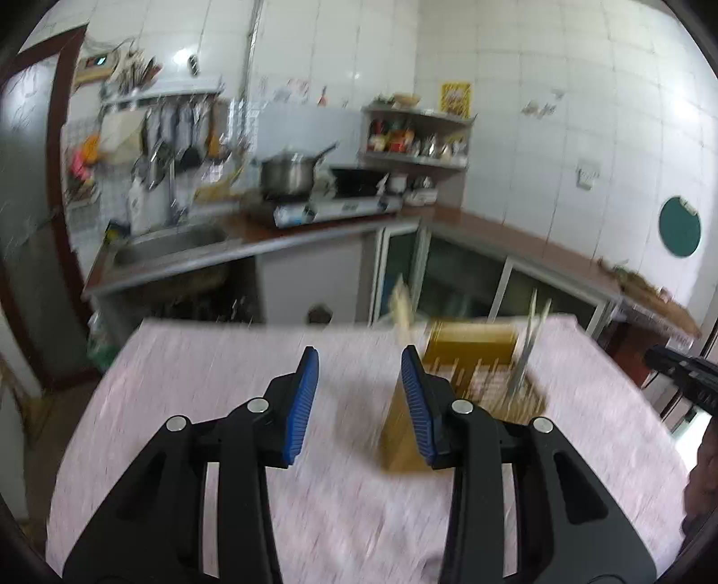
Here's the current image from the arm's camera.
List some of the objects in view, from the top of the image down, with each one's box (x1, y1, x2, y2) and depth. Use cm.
corner shelf: [362, 103, 476, 133], 161.3 cm
black ladle: [175, 105, 202, 173], 92.8 cm
silver cooking pot: [260, 142, 339, 197], 103.6 cm
corner shelf: [359, 150, 468, 172], 157.0 cm
metal faucet: [168, 156, 188, 226], 99.1 cm
white soap bottle: [127, 177, 150, 235], 88.7 cm
gas stove: [246, 194, 402, 228], 98.5 cm
metal sink: [114, 225, 227, 266], 83.8 cm

